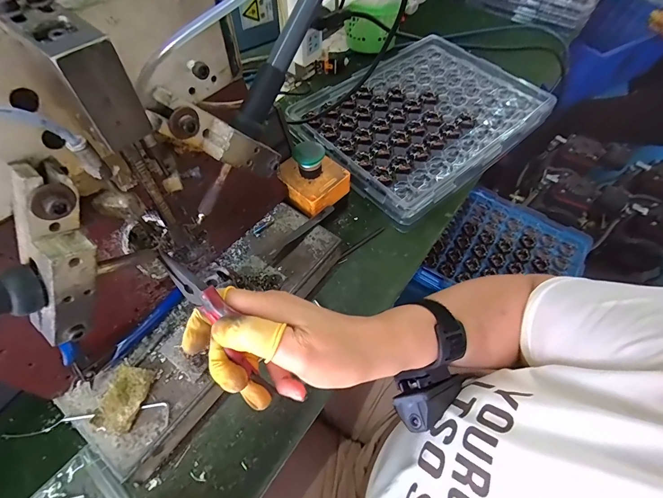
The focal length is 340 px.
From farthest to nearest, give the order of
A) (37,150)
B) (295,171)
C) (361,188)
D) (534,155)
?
(534,155), (361,188), (295,171), (37,150)

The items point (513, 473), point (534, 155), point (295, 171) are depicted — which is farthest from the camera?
point (534, 155)

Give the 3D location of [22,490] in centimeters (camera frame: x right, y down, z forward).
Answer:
(-28.1, 22.0, 30.9)

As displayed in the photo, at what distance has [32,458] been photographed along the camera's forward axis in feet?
1.053

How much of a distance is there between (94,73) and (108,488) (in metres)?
0.353

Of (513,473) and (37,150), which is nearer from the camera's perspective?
(37,150)

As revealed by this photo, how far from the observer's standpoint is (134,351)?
0.325 meters

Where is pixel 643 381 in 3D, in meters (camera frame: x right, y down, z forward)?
(0.176, 0.075, 0.192)

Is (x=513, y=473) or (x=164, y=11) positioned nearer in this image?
(x=164, y=11)

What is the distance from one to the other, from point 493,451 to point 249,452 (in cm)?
21.9

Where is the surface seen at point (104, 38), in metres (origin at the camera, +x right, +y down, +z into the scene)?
(-0.078, -0.072, 0.117)

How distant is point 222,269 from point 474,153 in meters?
0.419

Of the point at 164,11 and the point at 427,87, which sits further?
the point at 427,87

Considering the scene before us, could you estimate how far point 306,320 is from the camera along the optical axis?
0.210m

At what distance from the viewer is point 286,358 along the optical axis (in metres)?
0.199

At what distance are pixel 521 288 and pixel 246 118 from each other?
0.290m

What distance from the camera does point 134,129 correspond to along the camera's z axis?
143mm

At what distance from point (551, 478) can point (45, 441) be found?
0.428 m

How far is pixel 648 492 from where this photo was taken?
0.536ft

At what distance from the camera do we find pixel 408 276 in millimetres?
429

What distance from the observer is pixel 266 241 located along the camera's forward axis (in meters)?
0.394

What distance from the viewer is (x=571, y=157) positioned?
0.862 metres

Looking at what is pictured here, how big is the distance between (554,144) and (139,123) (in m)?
1.019
